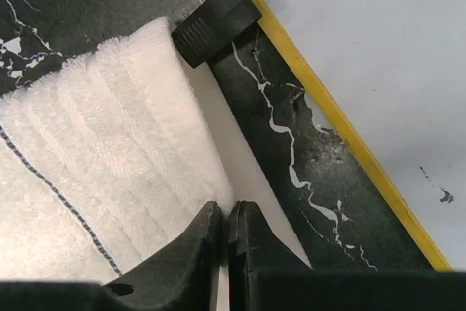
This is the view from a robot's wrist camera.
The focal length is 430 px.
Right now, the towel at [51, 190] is 6.6 centimeters from the gripper tips.
